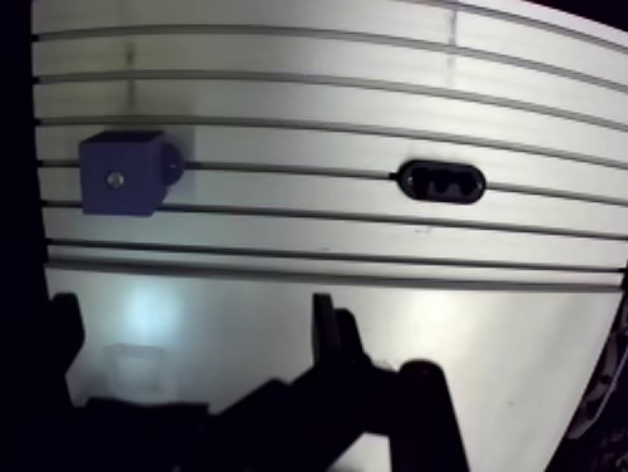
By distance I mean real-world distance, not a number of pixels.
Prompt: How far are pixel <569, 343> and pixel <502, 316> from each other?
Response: The Euclidean distance from pixel <569, 343> to pixel <502, 316> measures 139 millimetres.

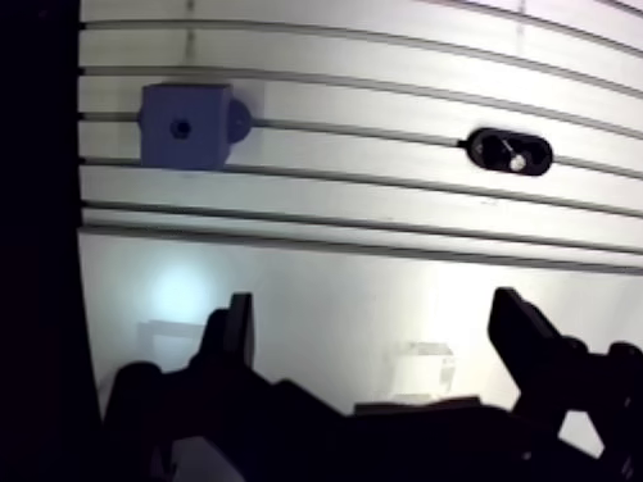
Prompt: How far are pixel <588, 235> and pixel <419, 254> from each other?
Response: The Euclidean distance from pixel <588, 235> to pixel <419, 254> measures 229 millimetres.

